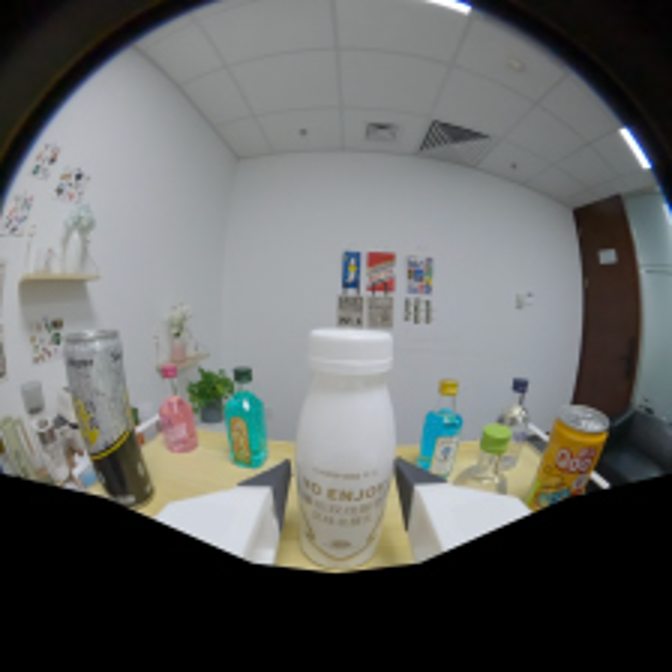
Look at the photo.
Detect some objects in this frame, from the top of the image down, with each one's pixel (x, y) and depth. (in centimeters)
- clear bottle green cap: [241, 373]; 23.1 cm
- clear bottle dark cap: [520, 385]; 21.1 cm
- green potted plant: [208, 394]; 127.2 cm
- blue glass bottle: [244, 412]; 22.4 cm
- pink glass bottle: [178, 424]; 23.2 cm
- clear bottle green cap: [496, 436]; 11.4 cm
- blue glass bottle: [439, 445]; 21.1 cm

